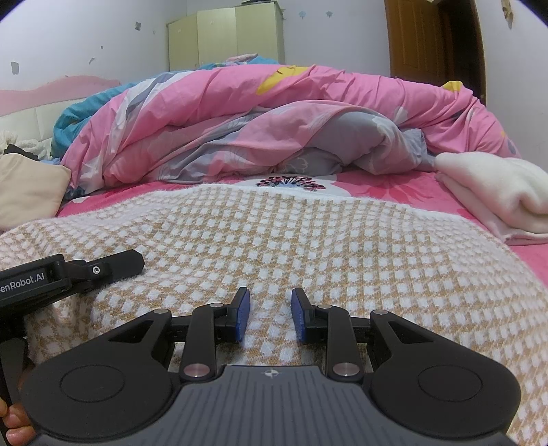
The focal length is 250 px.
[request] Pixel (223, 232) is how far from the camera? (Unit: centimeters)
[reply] 18.0cm
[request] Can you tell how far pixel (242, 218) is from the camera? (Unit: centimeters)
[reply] 19.0cm
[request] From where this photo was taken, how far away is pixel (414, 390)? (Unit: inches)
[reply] 1.8in
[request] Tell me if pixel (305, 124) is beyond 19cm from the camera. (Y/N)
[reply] Y
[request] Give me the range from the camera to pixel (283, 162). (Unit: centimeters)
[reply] 52.3cm
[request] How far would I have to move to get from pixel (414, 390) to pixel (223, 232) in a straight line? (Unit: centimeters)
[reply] 15.6cm
